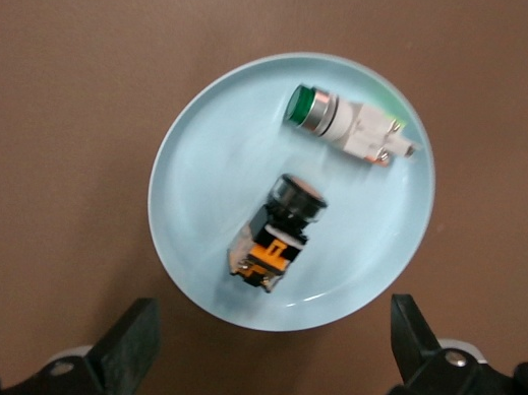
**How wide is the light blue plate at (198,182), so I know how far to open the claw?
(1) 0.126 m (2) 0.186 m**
2

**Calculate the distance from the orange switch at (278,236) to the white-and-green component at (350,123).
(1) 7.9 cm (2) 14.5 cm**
1

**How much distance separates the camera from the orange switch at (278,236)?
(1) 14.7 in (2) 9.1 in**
2

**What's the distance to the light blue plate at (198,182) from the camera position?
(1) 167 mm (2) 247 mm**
2

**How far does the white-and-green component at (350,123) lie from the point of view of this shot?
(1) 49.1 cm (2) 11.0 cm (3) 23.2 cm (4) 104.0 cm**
3

